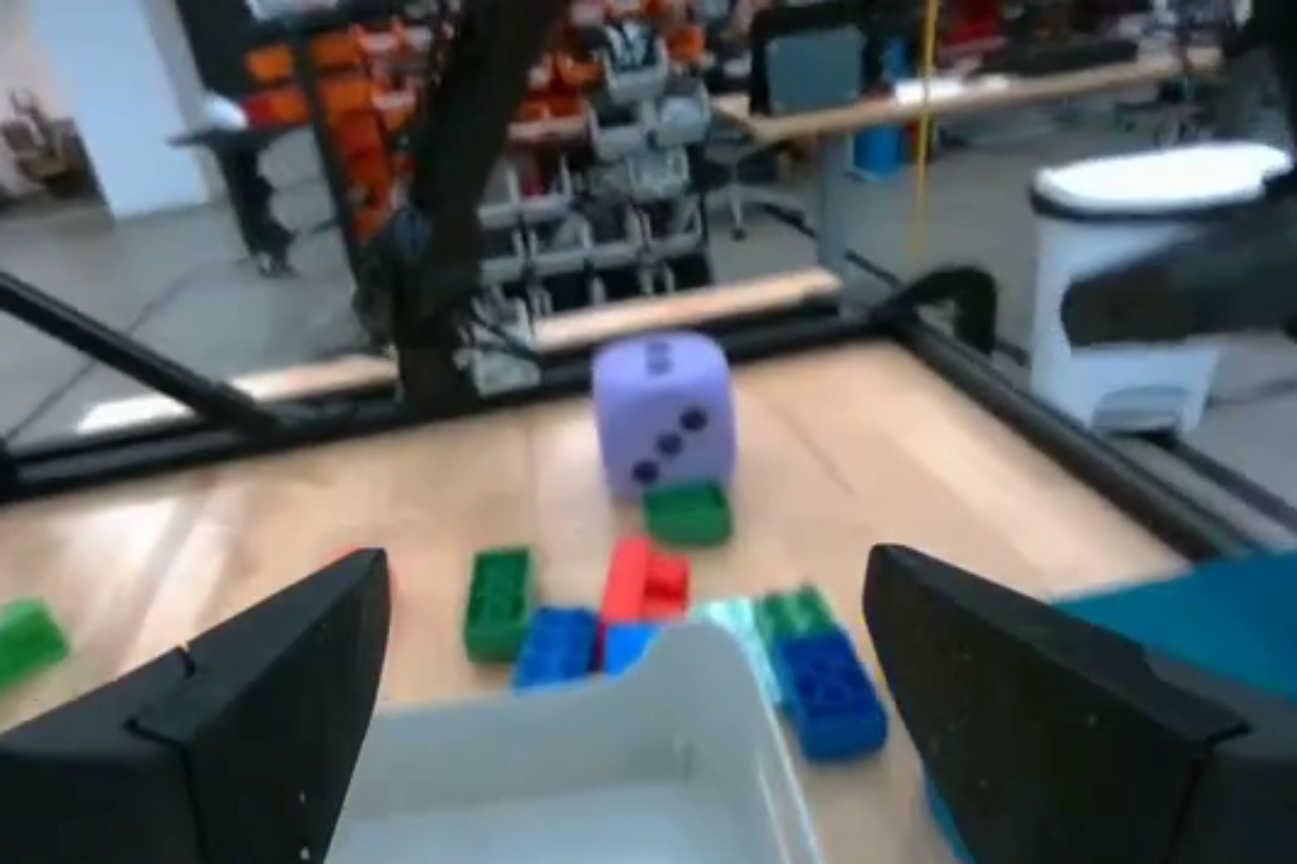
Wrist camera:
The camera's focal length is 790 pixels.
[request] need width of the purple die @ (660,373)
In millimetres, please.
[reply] 78 mm
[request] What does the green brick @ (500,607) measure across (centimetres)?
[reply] 3.2 cm
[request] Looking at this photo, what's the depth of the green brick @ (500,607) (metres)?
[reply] 0.388 m
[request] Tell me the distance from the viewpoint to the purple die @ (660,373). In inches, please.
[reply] 17.9 in
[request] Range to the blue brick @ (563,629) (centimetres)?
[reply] 36.1 cm
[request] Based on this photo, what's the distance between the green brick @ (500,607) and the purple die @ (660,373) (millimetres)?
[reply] 164 mm
